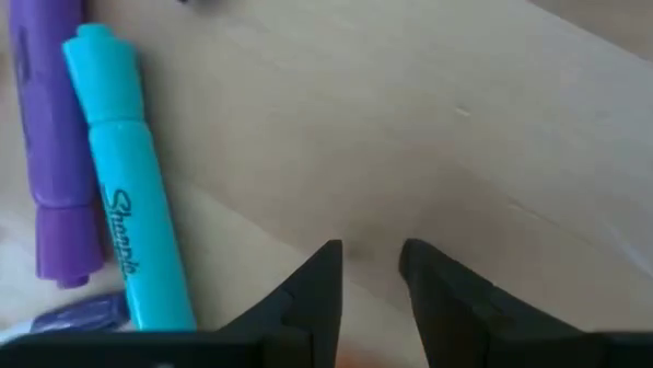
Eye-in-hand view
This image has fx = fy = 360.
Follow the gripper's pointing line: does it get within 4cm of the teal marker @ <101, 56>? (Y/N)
N
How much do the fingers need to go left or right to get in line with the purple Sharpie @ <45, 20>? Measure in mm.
97mm left
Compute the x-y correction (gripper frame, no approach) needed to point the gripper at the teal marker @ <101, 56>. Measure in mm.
80mm left and 58mm up
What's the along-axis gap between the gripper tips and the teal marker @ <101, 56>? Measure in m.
0.010m
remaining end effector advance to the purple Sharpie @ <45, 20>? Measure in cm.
1.6cm
